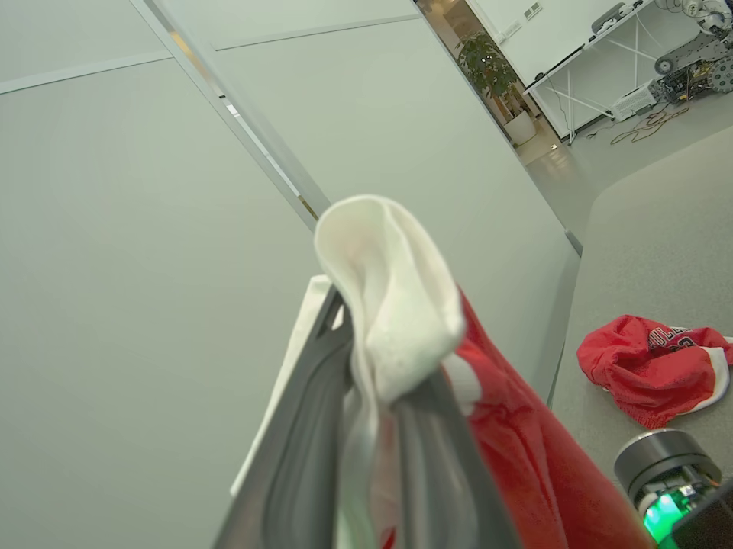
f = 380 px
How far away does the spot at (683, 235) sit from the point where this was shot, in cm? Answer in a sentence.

The camera sees the spot at (683, 235) at a depth of 73 centimetres.

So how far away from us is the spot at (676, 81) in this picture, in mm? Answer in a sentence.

Measured from the camera, the spot at (676, 81) is 2532 millimetres away.

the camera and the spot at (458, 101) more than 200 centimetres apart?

No.

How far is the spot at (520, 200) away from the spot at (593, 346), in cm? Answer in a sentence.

The spot at (593, 346) lies at a distance from the spot at (520, 200) of about 93 centimetres.

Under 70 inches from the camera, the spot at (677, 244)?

Yes.

